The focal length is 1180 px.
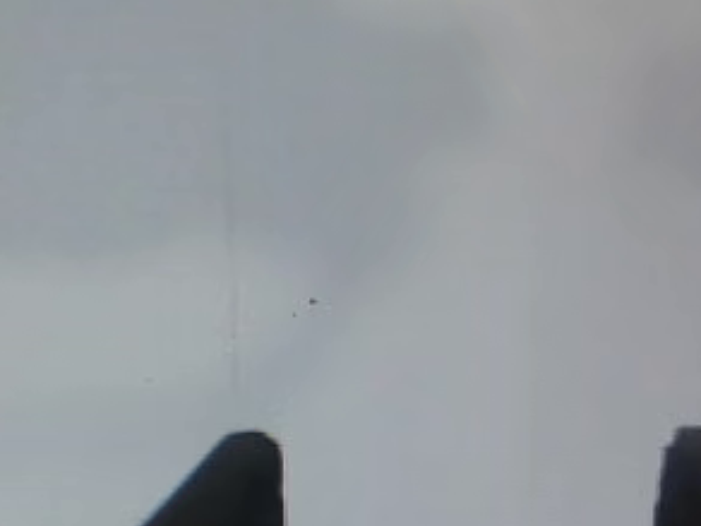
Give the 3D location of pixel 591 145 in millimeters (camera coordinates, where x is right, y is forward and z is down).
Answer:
(51, 246, -25)

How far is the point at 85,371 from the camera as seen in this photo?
0.256 metres

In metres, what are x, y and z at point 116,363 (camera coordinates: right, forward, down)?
(-0.049, 0.256, 0.021)

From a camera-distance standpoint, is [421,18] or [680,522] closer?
[680,522]

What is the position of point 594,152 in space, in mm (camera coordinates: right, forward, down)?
(51, 246, -23)

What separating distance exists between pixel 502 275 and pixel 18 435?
10.7 centimetres

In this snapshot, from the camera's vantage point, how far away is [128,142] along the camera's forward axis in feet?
0.825

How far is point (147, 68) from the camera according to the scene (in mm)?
250

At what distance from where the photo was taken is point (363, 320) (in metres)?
0.252

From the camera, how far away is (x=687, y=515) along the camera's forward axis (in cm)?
10.3

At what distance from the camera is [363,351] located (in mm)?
252

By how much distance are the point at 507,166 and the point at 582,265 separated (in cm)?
2.6

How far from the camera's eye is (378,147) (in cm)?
24.8

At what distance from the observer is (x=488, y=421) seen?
252mm

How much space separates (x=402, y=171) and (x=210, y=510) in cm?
15.4

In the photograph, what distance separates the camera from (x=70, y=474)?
0.258 metres

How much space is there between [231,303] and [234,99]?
43 millimetres

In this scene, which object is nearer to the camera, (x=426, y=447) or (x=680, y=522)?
(x=680, y=522)

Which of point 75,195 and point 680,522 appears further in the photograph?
point 75,195

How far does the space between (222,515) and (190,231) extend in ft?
0.511

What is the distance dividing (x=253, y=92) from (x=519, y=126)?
0.057 metres
